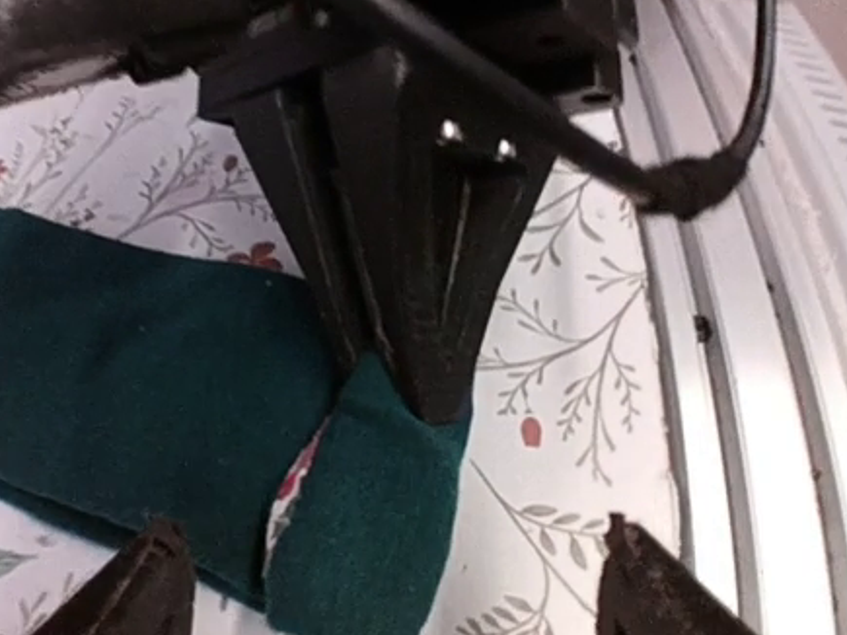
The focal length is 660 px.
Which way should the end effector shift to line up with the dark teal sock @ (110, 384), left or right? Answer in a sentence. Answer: The lateral correction needed for the dark teal sock @ (110, 384) is to the left.
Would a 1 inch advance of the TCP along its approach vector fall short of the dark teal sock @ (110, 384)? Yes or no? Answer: Yes
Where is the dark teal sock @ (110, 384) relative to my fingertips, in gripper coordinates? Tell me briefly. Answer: It's 7.6 cm left, 2.2 cm down and 6.7 cm forward.
